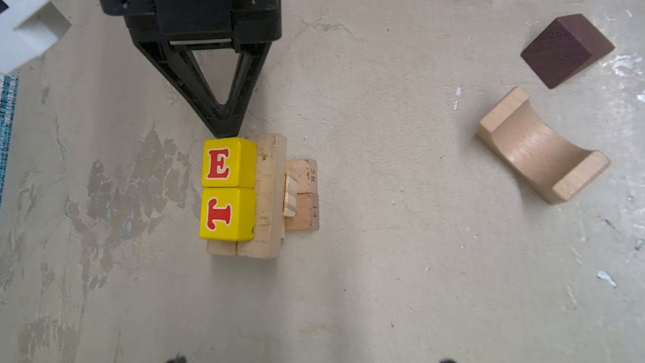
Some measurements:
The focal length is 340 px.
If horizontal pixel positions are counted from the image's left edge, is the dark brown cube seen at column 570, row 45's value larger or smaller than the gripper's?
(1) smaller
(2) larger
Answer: (2)
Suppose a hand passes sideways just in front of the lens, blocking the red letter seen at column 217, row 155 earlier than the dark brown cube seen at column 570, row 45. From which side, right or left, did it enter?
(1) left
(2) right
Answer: (1)
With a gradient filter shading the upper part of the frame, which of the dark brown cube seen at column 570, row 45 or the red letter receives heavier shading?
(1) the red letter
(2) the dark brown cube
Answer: (2)
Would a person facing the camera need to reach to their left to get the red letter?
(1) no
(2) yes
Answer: (1)
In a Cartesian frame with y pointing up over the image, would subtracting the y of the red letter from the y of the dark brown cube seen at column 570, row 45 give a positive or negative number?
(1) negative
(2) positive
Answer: (2)
